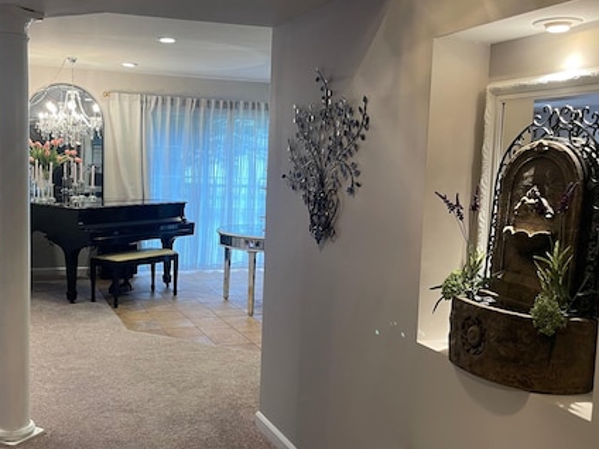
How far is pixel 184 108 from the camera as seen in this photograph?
739 cm

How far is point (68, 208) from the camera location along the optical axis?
5.82m

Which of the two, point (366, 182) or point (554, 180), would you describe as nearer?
point (554, 180)

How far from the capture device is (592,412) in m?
1.56

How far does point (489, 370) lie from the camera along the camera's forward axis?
5.95 ft

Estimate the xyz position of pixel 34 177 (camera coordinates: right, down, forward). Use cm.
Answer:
(-283, -51, 657)

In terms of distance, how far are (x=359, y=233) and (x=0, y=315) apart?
6.19 ft

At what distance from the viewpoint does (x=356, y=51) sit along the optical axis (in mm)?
2558

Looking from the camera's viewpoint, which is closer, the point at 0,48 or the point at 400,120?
the point at 400,120

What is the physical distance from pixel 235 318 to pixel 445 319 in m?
3.72

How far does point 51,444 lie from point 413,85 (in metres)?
2.48

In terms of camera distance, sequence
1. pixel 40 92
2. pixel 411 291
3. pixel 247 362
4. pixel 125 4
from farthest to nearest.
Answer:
1. pixel 40 92
2. pixel 247 362
3. pixel 125 4
4. pixel 411 291

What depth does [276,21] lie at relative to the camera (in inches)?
123

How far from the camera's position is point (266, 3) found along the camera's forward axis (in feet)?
8.94

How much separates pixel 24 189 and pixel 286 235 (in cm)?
134

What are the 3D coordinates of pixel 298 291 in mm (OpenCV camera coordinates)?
(-7, 321, 3072)

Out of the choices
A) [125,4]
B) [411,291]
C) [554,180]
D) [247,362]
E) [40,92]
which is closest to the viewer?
[554,180]

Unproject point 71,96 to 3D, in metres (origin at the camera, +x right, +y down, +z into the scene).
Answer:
(-2.48, -1.39, 6.70)

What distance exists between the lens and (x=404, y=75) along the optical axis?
2262 mm

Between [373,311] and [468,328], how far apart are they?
61cm

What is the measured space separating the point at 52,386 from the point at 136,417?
2.41 feet

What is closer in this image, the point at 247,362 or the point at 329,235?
the point at 329,235

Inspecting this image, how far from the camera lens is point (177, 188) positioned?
7487 millimetres
